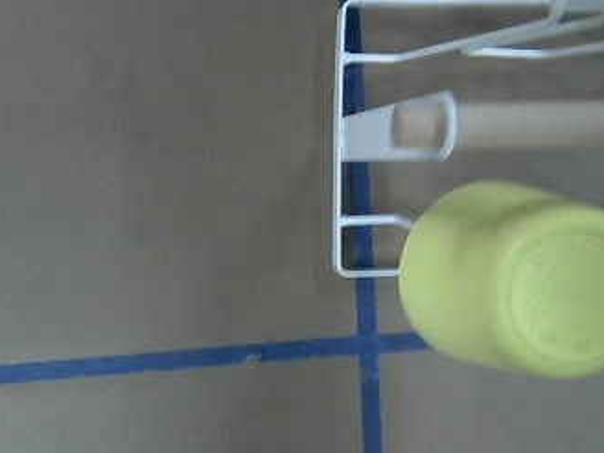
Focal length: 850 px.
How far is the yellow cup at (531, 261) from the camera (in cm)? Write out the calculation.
True size ≈ 6.1 cm
Edge pixels: (505, 368), (549, 193)
Size in pixels = √((549 − 505)² + (368 − 193)²) = 180 px
Distance from the camera = focal length × true size ÷ size in pixels = 850 × 6.1 ÷ 180 = 28.8 cm
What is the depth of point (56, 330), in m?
0.446
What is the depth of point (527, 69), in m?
0.422
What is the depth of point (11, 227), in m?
0.438
